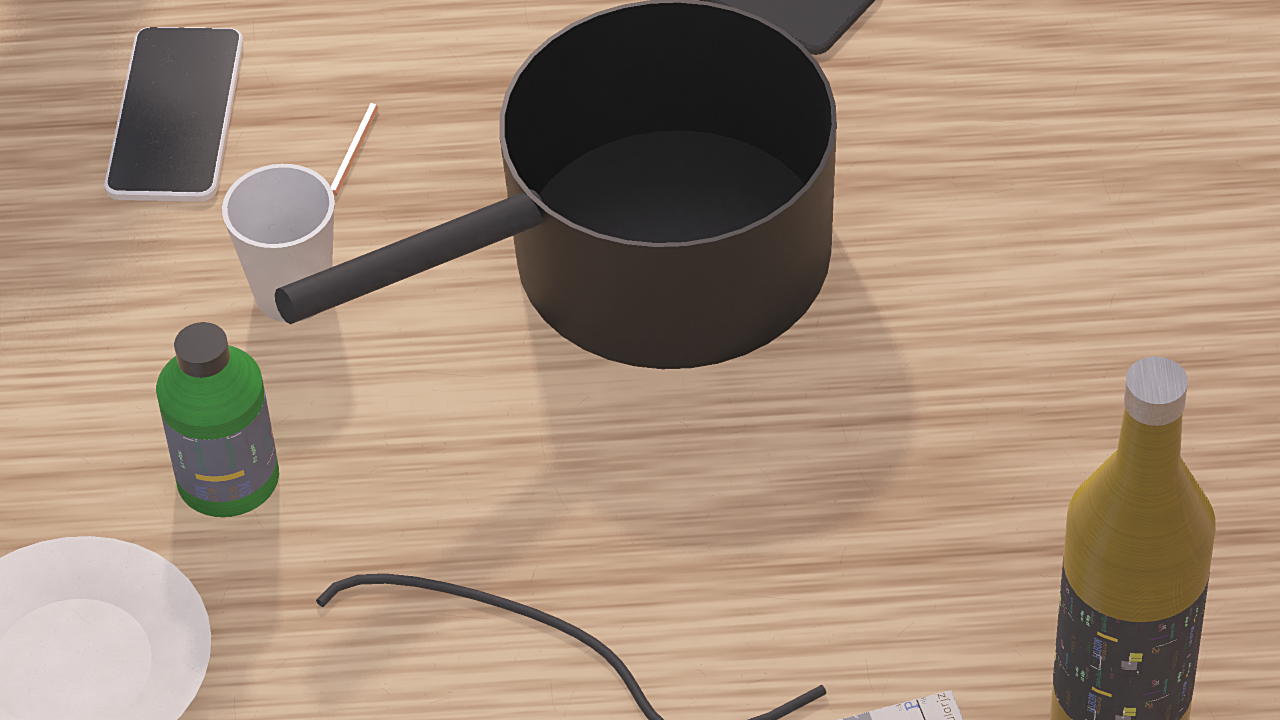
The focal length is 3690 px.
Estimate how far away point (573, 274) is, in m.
2.167
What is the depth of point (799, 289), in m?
2.207
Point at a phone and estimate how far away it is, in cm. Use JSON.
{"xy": [174, 114], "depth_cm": 234.6}
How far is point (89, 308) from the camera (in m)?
2.257
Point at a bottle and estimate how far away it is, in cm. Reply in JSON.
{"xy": [217, 424], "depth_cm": 208.6}
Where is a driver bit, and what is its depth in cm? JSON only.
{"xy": [353, 148], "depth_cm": 232.5}
